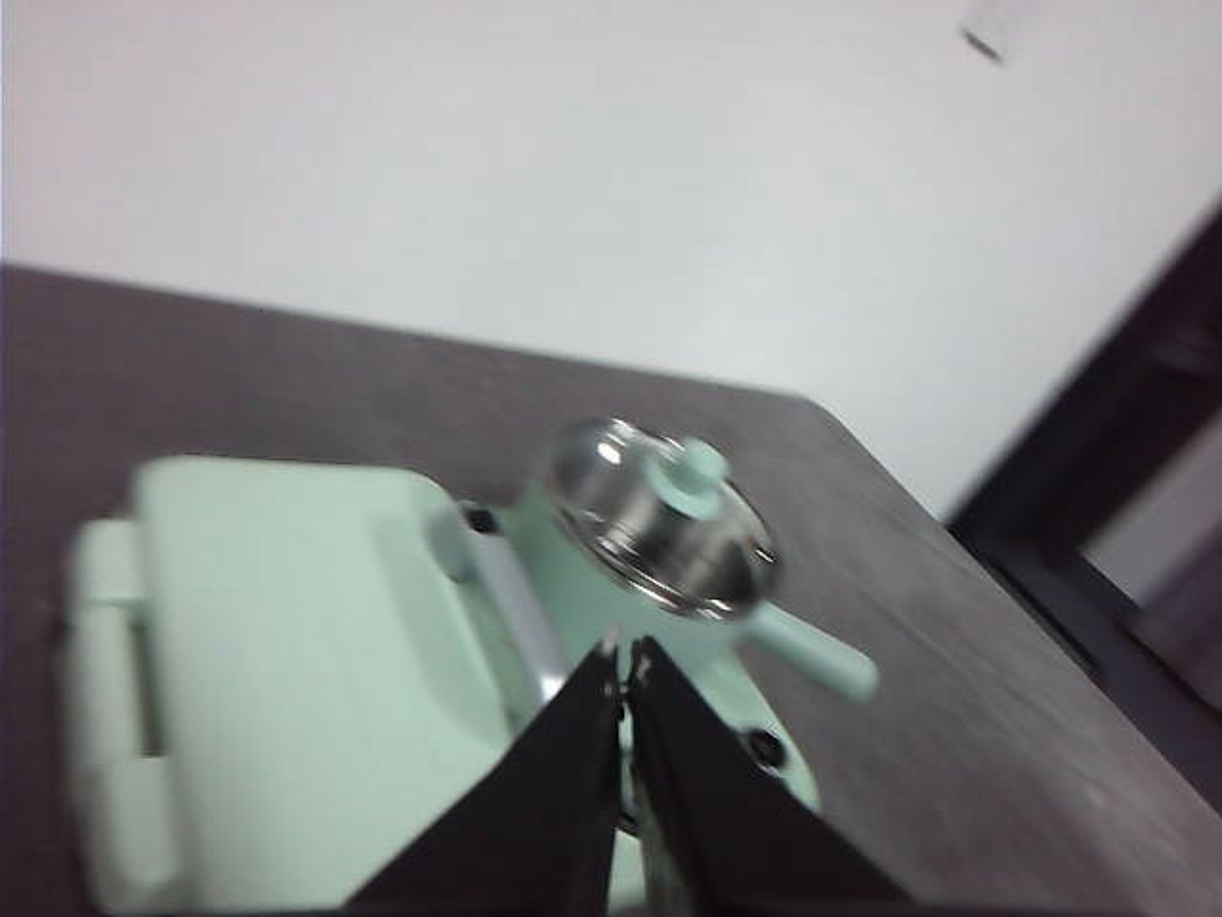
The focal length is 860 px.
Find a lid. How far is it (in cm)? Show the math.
Position in the image: (652, 505)
Endpoints: (554, 438), (772, 583)
Span in the image = √((772 − 554)² + (583 − 438)²) = 262 px
Actual span ≈ 15.1 cm
Depth = focal length × actual span ÷ span in the image = 860 × 15.1 ÷ 262 = 49.6 cm
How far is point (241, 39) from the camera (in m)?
0.610
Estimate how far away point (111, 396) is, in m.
0.570
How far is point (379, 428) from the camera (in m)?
0.680
